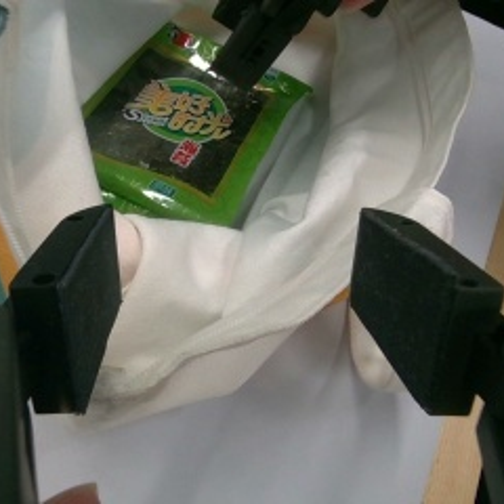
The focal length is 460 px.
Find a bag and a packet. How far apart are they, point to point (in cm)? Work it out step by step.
Bag: at (225, 286), depth ≈ 18.3 cm
Packet: at (185, 131), depth ≈ 24.5 cm
Offset in the image plane ≈ 8.1 cm
Depth offset = 24.5 - 18.3 = 6.2 cm
Distance = √(offset in the image plane² + depth offset²) = √(8.1² + 6.2²) = 10.2 cm
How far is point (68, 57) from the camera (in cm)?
17.1
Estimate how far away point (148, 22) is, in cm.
27.0
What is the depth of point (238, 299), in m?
0.177
